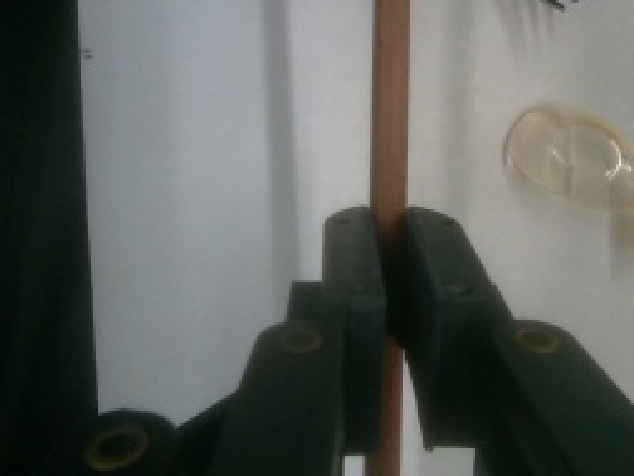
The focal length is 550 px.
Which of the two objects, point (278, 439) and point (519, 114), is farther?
point (519, 114)

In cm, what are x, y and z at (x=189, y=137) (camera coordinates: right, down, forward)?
(-3.5, -2.8, 15.3)

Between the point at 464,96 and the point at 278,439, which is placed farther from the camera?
the point at 464,96

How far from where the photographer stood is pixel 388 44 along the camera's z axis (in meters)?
0.09

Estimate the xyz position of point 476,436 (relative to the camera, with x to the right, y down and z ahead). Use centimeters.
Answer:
(2.2, 2.8, 7.6)

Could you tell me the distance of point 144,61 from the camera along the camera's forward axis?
150 mm

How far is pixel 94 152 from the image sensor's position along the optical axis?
0.15 m

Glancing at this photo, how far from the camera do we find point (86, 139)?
151 millimetres

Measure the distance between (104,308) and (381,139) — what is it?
0.10m

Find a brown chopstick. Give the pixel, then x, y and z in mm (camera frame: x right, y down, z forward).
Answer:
(388,64), at (12, -29, 91)

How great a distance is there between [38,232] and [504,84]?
0.16 meters

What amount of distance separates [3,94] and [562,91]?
0.565ft

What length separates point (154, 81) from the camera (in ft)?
0.49

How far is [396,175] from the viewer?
0.09 meters

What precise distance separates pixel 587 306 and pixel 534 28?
8.6 cm

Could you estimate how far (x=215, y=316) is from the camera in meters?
0.16

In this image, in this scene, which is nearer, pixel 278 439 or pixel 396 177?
pixel 278 439

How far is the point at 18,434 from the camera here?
0.21m
